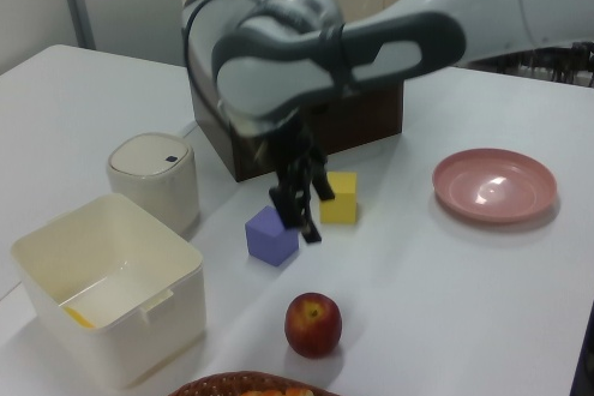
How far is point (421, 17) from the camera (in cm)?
64.1
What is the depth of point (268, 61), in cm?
70.6
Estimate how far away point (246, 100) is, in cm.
72.9
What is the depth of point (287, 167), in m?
0.901
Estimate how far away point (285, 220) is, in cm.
90.0
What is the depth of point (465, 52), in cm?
65.7
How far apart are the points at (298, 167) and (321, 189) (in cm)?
9.6
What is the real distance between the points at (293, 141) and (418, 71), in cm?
25.7
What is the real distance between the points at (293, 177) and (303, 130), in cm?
5.9
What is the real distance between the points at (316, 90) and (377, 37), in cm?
8.4
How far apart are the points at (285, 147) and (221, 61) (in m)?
0.195
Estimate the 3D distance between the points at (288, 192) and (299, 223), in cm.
4.4
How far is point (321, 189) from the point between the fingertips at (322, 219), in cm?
4.7
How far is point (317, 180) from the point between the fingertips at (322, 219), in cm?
5.5
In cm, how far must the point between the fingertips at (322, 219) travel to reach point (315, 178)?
5.8
